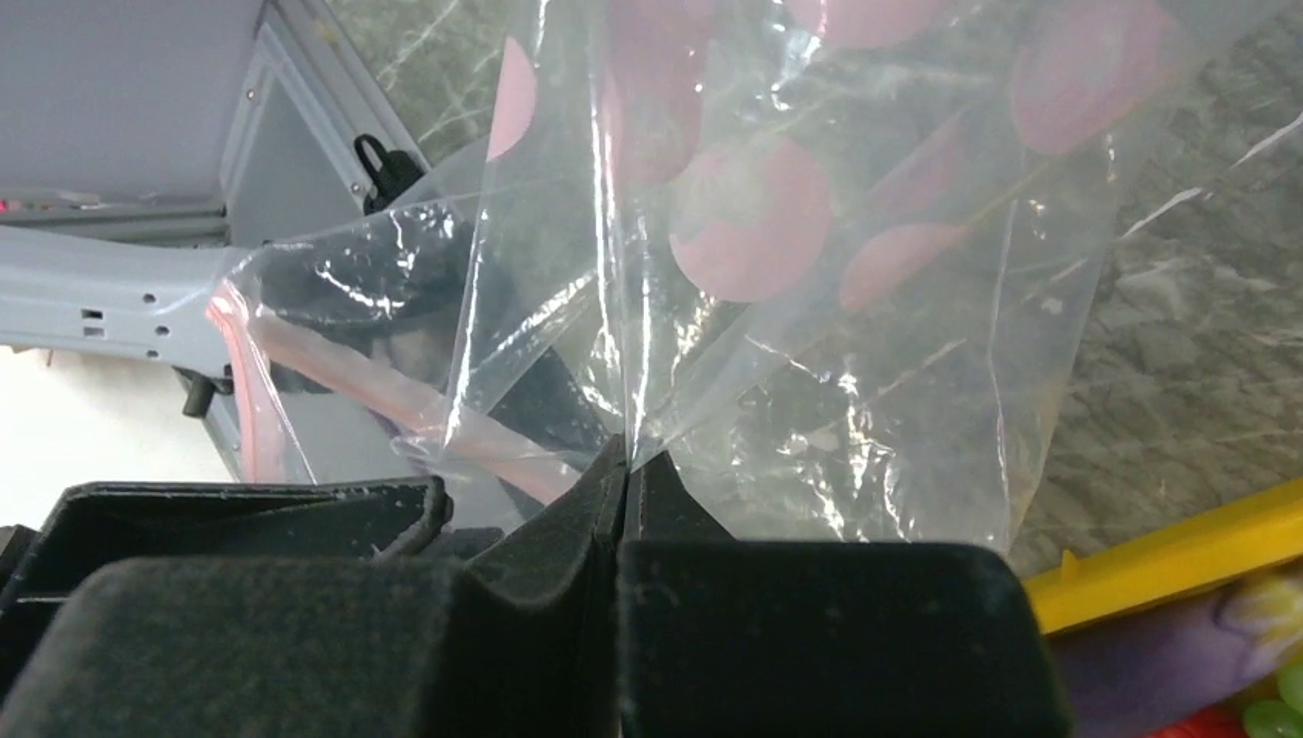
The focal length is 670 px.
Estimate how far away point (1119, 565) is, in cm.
24.0
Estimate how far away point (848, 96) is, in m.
0.305
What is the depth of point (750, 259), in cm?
33.2
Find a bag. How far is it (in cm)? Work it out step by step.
Pixel: (861, 308)
Opposite edges: (237, 275), (1097, 275)
Size in the image = 1097 - 237 = 860 px
Physical size ≈ 41.5 cm
Depth = focal length · physical size / size in the image = 670 · 41.5 / 860 = 32.3 cm
